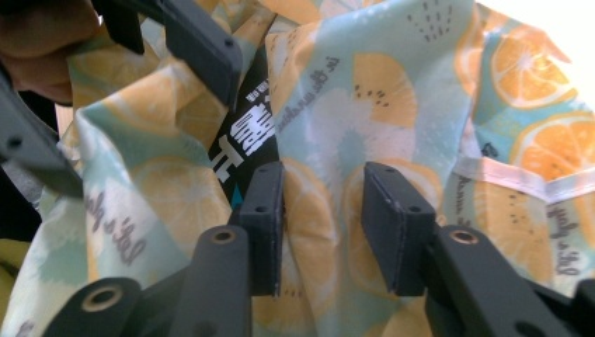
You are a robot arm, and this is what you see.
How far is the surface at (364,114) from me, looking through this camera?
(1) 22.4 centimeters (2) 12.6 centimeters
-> 2
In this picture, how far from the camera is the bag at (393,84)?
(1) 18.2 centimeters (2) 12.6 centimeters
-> 2
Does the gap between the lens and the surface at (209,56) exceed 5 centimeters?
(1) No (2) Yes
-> 2
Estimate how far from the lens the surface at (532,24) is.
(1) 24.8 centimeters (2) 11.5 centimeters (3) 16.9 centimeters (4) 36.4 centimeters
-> 1
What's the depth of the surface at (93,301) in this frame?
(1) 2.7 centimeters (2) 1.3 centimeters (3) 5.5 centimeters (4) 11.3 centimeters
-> 3
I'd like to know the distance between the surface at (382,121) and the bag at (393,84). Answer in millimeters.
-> 16 millimeters
